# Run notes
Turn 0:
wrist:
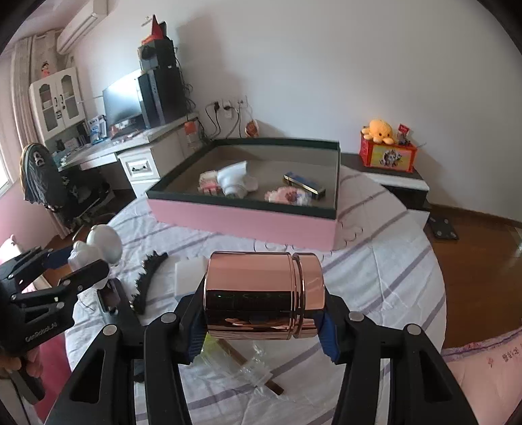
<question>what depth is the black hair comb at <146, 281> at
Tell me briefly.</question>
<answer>8.4 inches from the camera.</answer>
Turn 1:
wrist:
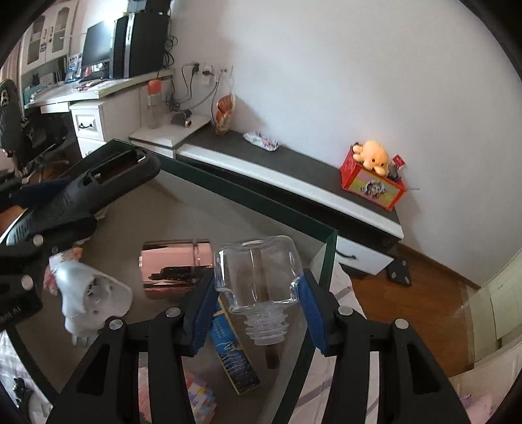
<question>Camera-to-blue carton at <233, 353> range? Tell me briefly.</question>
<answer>I'd estimate 4.7 inches.</answer>
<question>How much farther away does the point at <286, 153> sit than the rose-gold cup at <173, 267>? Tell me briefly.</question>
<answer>About 34.6 inches further away.</answer>
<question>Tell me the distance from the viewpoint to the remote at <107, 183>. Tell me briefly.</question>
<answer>4.4 inches or so.</answer>
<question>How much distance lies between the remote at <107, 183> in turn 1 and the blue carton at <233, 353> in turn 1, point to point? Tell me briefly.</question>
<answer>Approximately 5.9 inches.</answer>
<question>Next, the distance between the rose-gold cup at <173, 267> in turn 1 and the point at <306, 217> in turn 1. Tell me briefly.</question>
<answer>Best guess: 4.6 inches.</answer>
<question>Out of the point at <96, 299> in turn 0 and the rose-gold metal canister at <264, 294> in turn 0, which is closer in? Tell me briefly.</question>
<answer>The rose-gold metal canister at <264, 294> in turn 0 sits closer.</answer>
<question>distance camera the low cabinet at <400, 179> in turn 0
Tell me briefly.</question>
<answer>37.3 inches or so.</answer>
